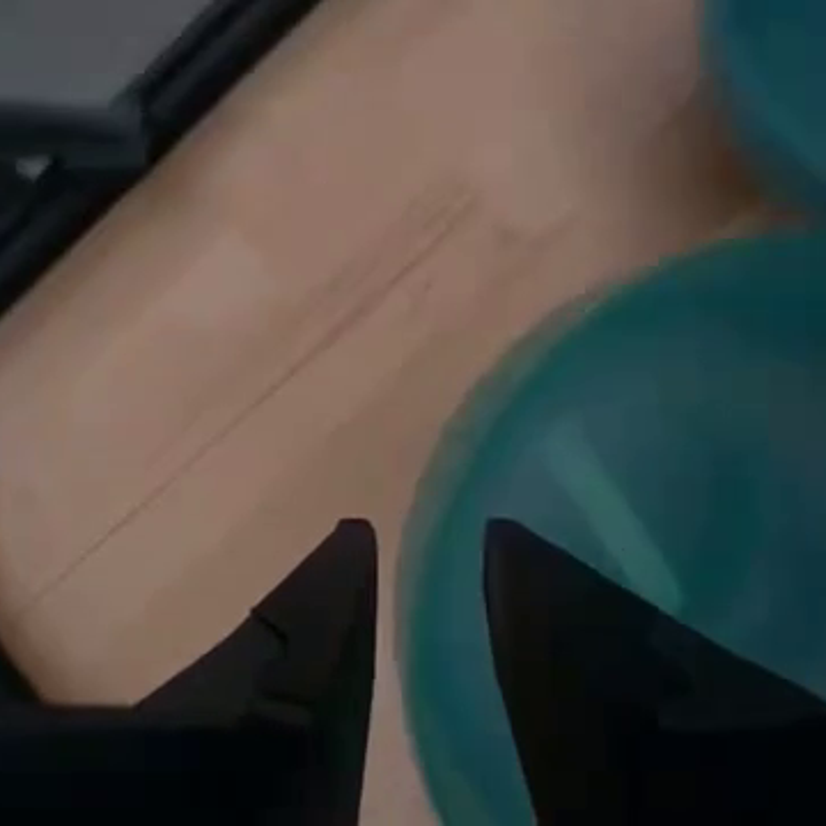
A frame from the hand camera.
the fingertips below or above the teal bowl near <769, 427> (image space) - Below.
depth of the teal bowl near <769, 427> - 21.6 cm.
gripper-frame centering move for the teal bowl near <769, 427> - 10.7 cm to the right; 2.1 cm down.
